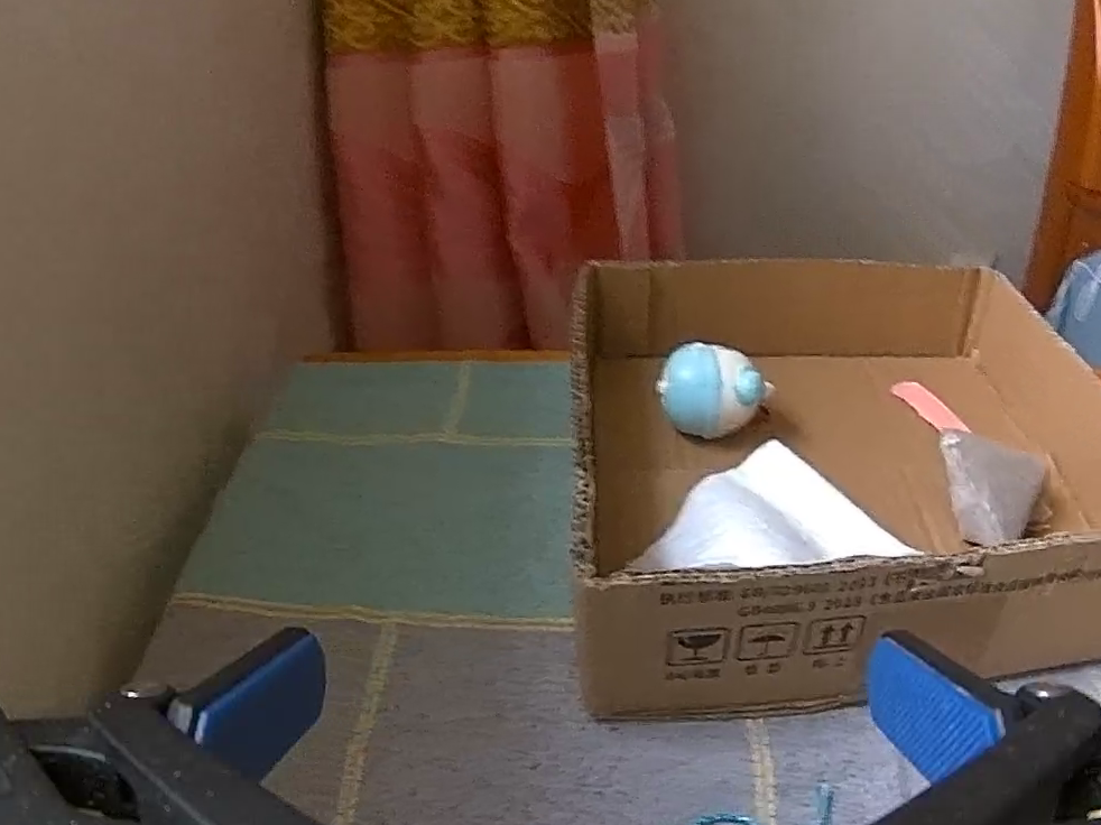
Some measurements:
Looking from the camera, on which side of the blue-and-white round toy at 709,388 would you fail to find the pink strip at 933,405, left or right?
left
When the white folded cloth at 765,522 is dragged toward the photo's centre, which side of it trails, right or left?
right
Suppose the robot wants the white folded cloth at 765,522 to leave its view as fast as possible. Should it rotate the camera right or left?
left
